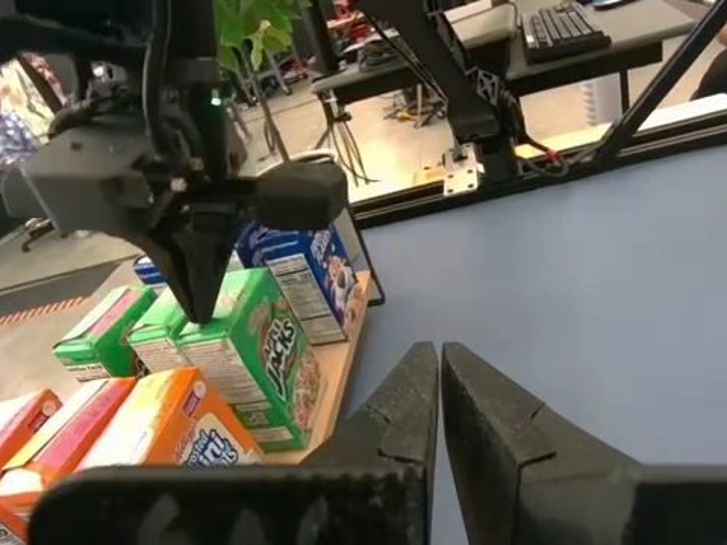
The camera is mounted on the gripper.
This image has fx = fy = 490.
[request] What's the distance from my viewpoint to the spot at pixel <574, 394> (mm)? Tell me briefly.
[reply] About 373 mm.
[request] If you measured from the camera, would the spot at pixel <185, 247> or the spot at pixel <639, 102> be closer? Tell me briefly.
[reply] The spot at pixel <185, 247> is closer to the camera.
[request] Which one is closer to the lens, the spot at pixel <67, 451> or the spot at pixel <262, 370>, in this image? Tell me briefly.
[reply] The spot at pixel <67, 451>, by the look of it.
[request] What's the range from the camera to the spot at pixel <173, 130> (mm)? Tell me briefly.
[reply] 238 mm from the camera.
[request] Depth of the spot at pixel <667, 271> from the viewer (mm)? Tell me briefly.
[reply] Its depth is about 448 mm.
